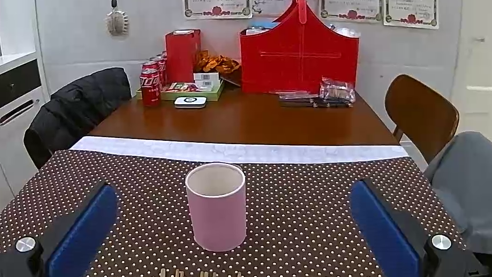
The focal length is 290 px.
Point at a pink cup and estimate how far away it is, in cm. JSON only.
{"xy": [216, 213], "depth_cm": 35.2}
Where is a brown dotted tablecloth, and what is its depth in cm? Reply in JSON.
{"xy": [302, 211], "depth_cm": 45.2}
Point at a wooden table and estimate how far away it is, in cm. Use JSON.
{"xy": [246, 124], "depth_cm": 78.0}
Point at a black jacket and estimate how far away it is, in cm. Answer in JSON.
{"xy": [77, 112], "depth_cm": 80.0}
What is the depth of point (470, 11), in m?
0.955
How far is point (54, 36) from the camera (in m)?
1.239
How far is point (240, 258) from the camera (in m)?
0.366
